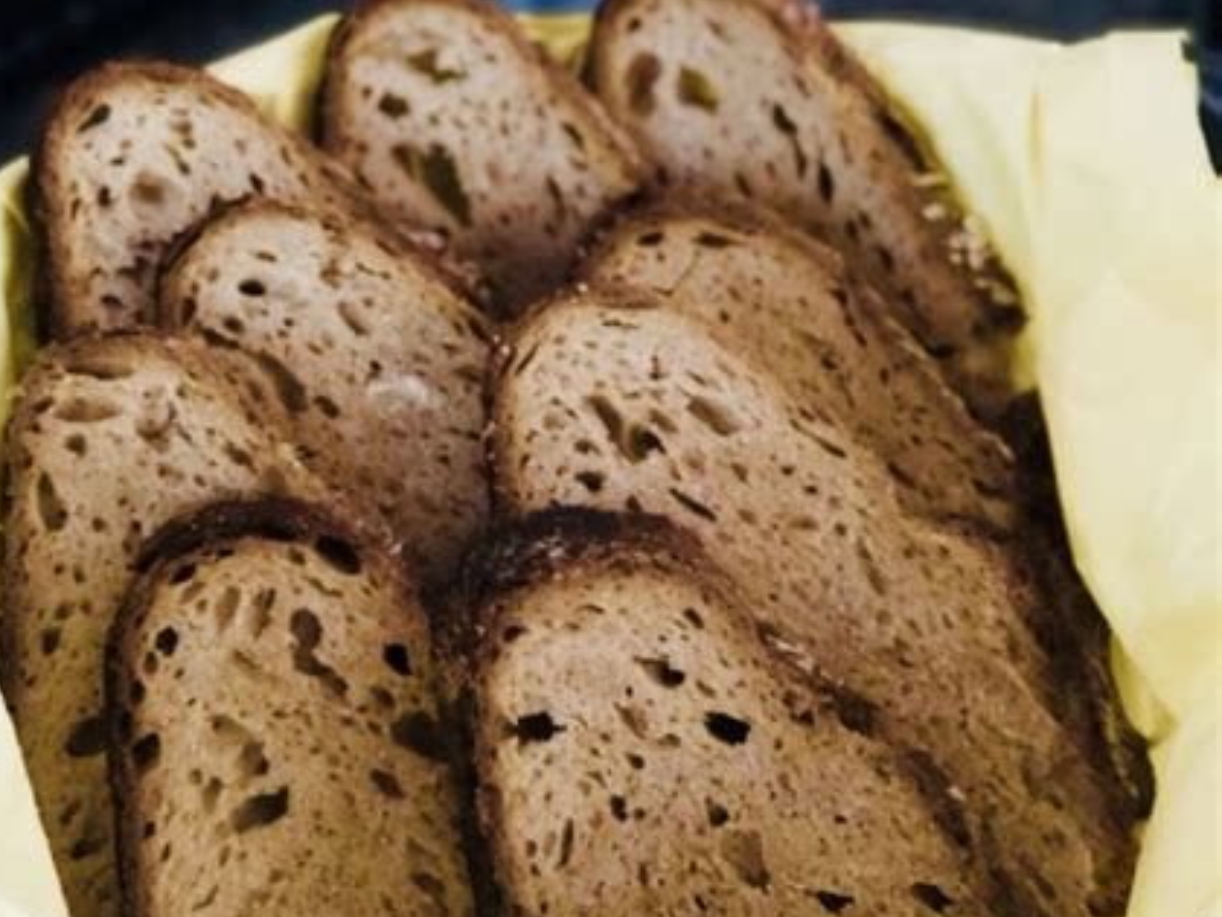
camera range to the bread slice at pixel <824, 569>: 60.4cm
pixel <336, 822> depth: 56.9cm
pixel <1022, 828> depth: 57.9cm
